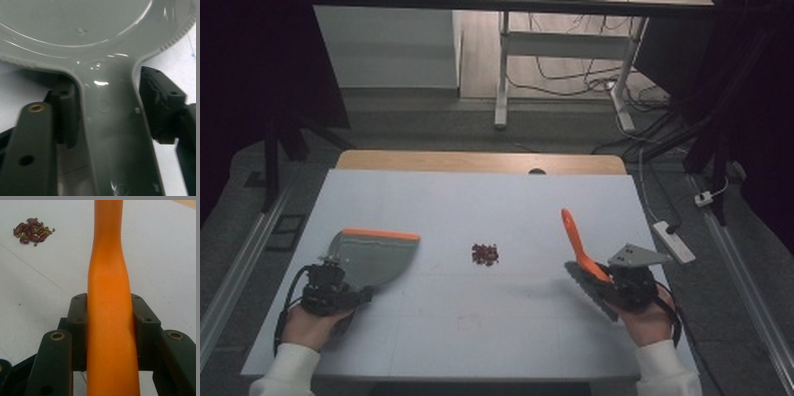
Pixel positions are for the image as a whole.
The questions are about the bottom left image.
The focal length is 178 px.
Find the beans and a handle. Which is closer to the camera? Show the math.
Beans: at (32, 231), depth: about 27.2 cm
Handle: at (109, 301), depth: about 9.1 cm
Depths: 9.1 < 27.2
Closer: handle
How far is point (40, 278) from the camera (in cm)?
22.6
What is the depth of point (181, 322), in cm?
19.9
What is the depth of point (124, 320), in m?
0.086
